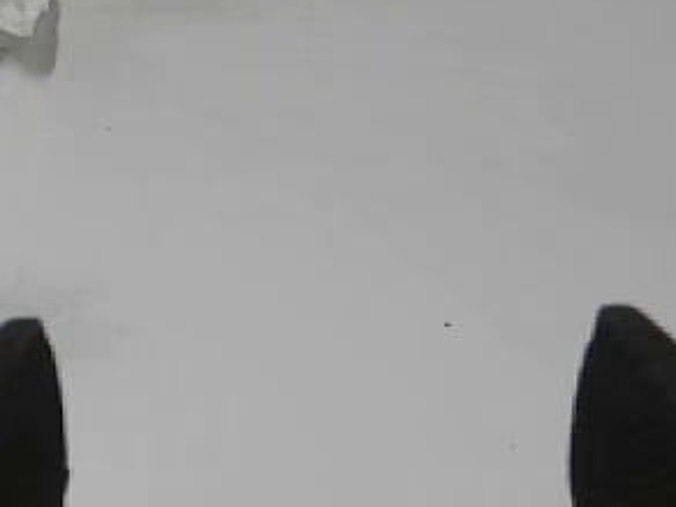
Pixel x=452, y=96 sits 17.1 inches from the camera.
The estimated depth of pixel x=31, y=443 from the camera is 4.3 inches.
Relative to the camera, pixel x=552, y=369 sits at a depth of 14.6 inches.
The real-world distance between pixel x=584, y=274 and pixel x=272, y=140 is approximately 4.8 inches.
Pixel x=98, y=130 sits 16.2 inches from the camera.
